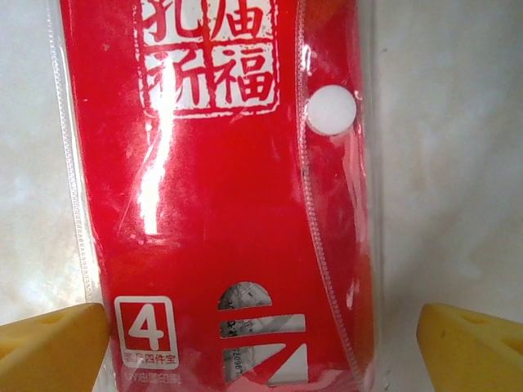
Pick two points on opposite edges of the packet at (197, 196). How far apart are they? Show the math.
Real span ≈ 8.0 cm
Opposite edges: (87, 199), (368, 192)
Span in pixels = √((368 − 87)² + (199 − 192)²) = 281 px
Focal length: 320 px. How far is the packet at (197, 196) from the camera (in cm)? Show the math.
Depth = focal length × real span / span in pixels = 320 × 8.0 / 281 = 9.1 cm
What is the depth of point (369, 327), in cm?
9.6
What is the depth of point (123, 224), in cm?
8.9
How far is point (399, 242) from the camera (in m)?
0.095
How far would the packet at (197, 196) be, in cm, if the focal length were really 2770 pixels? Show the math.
Depth = focal length × real span / span in pixels = 2770 × 8.0 / 281 = 78.9 cm
